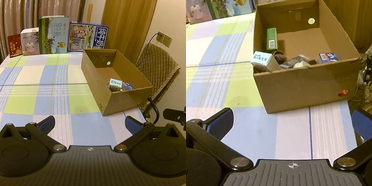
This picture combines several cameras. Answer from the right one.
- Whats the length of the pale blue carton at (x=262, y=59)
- ~5.3 cm
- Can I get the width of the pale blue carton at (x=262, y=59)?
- ~3.4 cm
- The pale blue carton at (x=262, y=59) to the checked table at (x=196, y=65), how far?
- ~37.6 cm
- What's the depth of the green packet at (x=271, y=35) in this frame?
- ~55.1 cm
